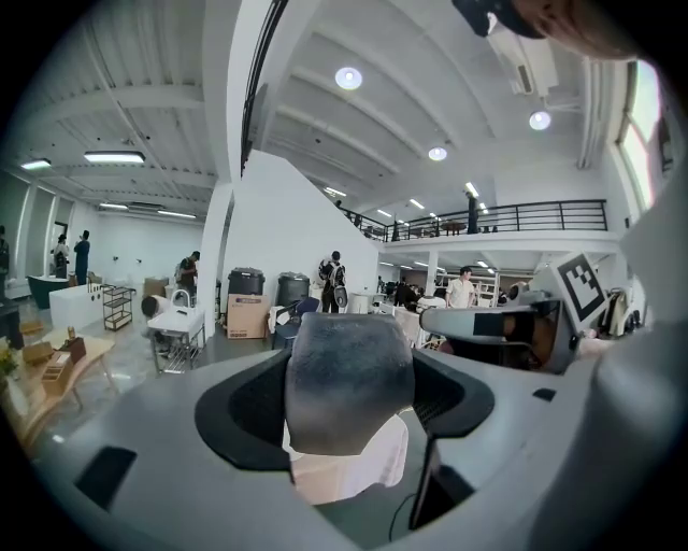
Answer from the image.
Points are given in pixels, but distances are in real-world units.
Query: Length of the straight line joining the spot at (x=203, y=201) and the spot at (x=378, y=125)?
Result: Close to 530 cm.
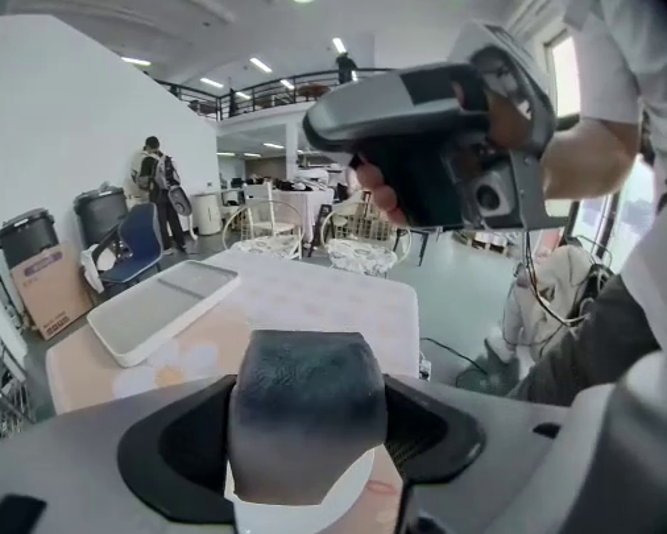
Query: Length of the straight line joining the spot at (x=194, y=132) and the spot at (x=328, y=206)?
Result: Close to 290 cm.
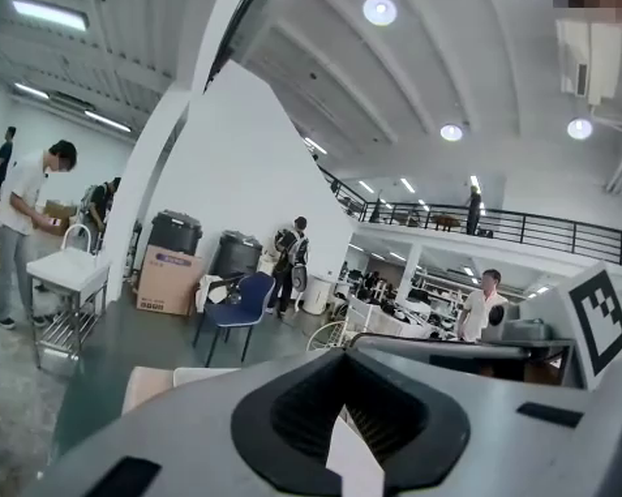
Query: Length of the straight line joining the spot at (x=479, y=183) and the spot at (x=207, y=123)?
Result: Close to 727 cm.
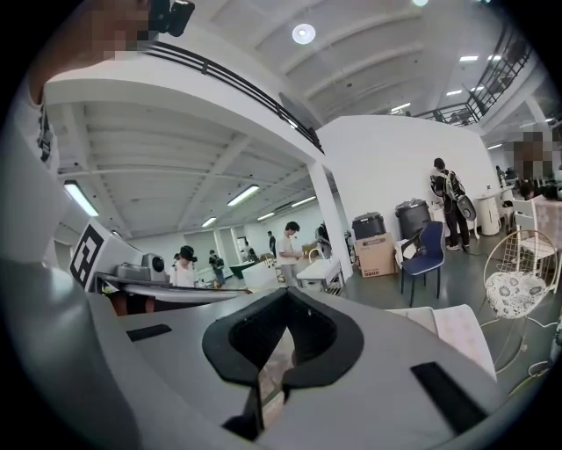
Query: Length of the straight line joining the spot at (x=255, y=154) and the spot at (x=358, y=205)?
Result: Close to 232 cm.
